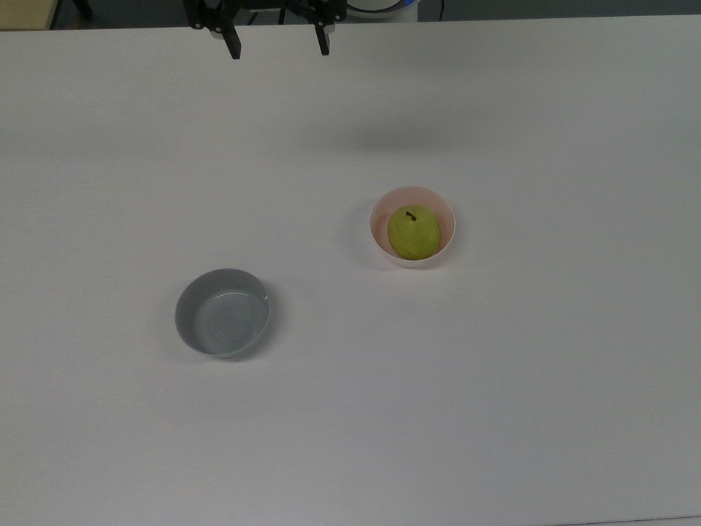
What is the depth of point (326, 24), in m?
0.63
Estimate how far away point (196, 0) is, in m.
0.60
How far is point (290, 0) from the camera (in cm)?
59.9
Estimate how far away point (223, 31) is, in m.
0.64
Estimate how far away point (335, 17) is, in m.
0.62
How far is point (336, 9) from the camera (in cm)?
61.5
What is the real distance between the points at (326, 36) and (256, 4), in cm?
7.4
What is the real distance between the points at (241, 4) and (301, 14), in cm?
5.5
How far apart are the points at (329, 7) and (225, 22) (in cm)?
10.3
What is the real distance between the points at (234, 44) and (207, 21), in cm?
3.7
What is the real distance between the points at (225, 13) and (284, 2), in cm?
5.9
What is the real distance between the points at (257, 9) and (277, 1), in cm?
2.8
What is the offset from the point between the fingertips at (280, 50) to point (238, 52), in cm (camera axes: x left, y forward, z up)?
4.3, -0.4, -0.4
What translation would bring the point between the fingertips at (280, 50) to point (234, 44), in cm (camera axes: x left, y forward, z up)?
4.4, -1.4, 0.1
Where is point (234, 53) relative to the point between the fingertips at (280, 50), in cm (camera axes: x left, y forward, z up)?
4.4, -1.2, -0.8
